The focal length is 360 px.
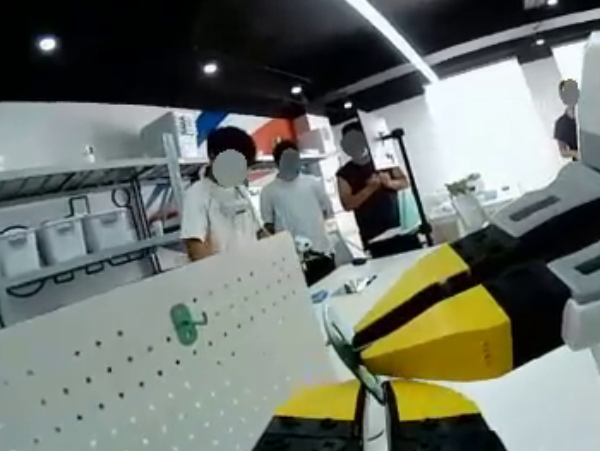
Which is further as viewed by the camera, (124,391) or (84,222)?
(84,222)

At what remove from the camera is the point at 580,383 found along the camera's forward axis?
0.41 m

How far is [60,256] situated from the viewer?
5.963 ft

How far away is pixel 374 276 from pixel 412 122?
426.3cm

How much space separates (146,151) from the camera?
2965 millimetres

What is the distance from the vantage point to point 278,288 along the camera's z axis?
514 millimetres

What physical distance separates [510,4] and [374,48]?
75.23 inches

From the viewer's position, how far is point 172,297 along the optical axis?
362 millimetres

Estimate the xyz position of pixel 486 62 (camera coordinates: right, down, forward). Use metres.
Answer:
(2.738, -2.497, 4.568)

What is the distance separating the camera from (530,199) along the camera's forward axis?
13.1 centimetres

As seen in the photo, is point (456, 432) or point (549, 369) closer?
point (456, 432)

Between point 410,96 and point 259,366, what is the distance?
5597 mm

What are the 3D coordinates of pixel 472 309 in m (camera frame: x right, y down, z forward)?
(0.050, 0.026, 0.097)

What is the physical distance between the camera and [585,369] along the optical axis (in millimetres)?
437

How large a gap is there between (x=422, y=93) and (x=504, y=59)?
144.5 centimetres

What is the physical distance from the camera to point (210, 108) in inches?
155.74

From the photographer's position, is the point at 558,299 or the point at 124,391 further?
the point at 124,391

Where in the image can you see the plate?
(67, 424)
